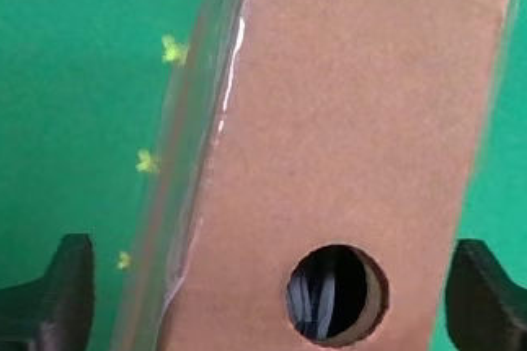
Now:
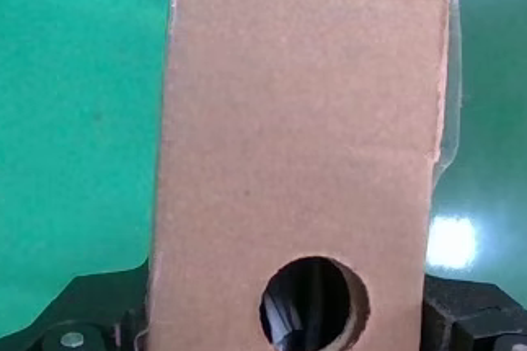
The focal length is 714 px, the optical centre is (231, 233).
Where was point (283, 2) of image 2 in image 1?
moved
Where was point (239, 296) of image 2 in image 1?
moved
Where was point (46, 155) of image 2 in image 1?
out of view
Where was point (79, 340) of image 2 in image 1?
on the gripper
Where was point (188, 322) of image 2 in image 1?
moved
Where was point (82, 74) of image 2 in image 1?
out of view
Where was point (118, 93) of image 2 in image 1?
out of view
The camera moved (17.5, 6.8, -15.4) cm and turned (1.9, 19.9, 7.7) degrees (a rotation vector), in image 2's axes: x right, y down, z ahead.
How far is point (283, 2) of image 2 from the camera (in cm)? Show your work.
Same point in image 1: it moved, so can't triangulate
Depth by eye ≈ 12.6 cm
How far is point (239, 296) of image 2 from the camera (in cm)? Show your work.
Same point in image 1: it moved, so can't triangulate
Depth by eye ≈ 12.7 cm
